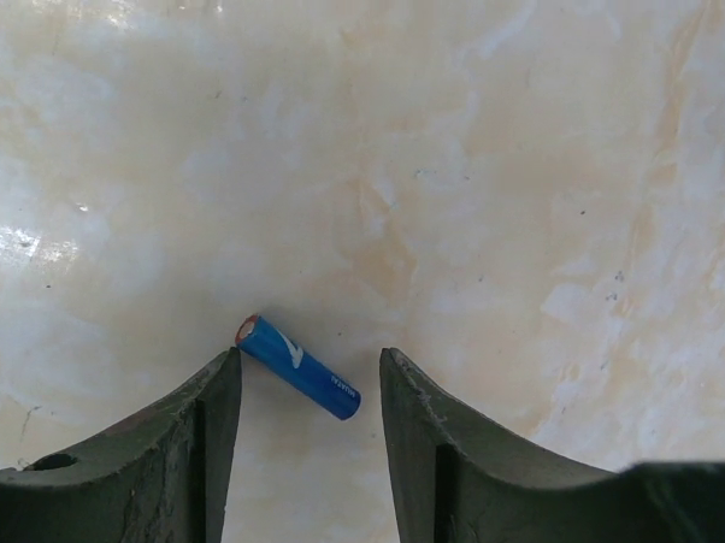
Input: Is the blue battery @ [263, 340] less than 3 cm away from the gripper tips or not?
Output: yes
